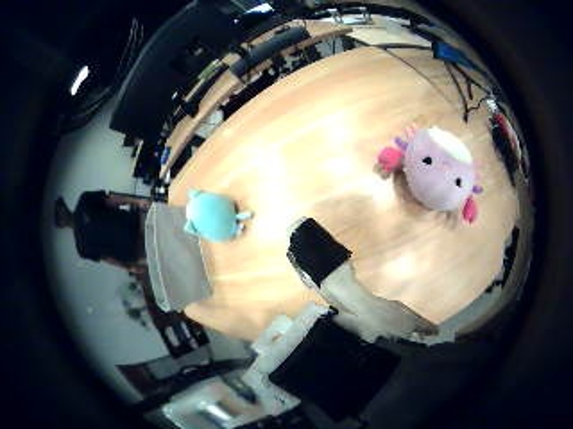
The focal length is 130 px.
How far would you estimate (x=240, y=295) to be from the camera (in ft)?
1.042

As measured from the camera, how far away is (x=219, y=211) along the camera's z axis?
0.277m

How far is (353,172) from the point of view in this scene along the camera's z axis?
221 mm

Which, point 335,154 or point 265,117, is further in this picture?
point 265,117

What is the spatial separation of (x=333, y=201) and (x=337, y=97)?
251 millimetres

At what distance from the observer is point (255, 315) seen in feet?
0.959

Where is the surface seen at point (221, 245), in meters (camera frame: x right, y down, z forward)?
(-0.186, 0.102, 0.366)

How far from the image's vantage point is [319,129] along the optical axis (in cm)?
25.8

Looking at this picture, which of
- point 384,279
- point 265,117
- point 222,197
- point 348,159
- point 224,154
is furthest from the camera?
point 224,154

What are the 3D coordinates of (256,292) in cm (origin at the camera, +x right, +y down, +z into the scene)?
(-6.8, 19.8, 29.4)

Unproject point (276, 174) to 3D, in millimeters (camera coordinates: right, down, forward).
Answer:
(-18, -83, 297)

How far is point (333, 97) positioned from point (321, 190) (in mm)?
235

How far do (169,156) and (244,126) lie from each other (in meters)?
0.591

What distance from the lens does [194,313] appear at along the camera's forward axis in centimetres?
45.1

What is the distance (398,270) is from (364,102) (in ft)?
1.112

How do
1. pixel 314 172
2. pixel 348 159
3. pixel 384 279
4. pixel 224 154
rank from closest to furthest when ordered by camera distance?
pixel 384 279 < pixel 348 159 < pixel 314 172 < pixel 224 154

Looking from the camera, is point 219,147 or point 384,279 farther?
point 219,147

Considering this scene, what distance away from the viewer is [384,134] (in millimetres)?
195

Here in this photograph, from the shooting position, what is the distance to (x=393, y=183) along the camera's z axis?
7.36 inches

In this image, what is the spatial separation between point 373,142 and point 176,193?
835 mm

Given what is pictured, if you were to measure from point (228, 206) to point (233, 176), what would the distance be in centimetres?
11.1

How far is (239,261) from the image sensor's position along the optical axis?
0.328m

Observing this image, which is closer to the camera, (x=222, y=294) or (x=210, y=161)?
(x=222, y=294)
